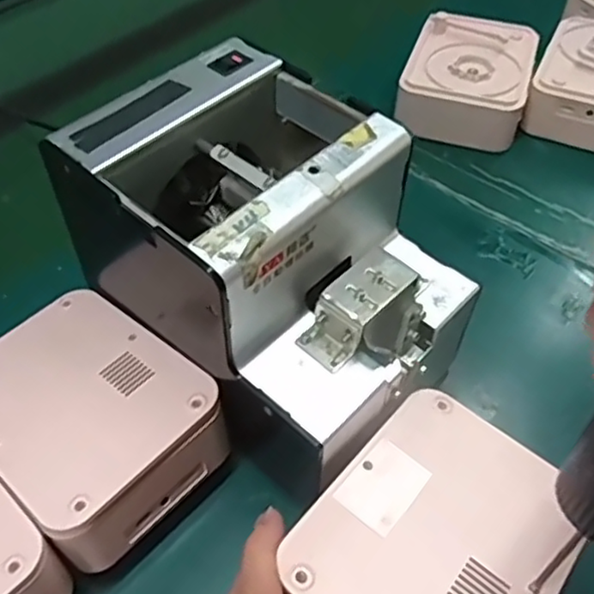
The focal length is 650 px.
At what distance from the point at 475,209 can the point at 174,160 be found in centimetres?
24.9

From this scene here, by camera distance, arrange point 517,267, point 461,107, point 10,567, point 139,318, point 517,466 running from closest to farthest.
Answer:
point 10,567
point 517,466
point 139,318
point 517,267
point 461,107

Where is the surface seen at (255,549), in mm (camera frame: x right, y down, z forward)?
(-17, 105, 269)

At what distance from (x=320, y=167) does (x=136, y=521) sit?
0.597 ft

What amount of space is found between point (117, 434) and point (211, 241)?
10.8 cm

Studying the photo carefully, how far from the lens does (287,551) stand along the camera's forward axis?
269 mm

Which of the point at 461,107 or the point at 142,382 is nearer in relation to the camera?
the point at 142,382

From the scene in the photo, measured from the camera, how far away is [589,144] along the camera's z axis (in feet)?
1.71

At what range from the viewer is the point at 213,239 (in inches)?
10.15

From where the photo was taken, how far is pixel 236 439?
0.34 m

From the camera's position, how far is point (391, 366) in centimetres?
30.5

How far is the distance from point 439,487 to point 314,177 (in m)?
0.15

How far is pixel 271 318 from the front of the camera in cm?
31.5

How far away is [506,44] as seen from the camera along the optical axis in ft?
1.77

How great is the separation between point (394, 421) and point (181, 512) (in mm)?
117

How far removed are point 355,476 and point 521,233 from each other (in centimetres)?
24.8

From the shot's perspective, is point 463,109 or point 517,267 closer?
point 517,267

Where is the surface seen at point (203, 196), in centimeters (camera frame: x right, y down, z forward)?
(-5.1, -5.5, 35.3)

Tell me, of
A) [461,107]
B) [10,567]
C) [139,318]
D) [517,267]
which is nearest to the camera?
[10,567]

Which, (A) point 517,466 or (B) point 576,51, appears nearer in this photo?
(A) point 517,466

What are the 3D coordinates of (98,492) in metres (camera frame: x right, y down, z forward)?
(-0.086, 0.084, 0.278)

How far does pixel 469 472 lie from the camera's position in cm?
30.0

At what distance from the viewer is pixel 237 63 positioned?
334 mm
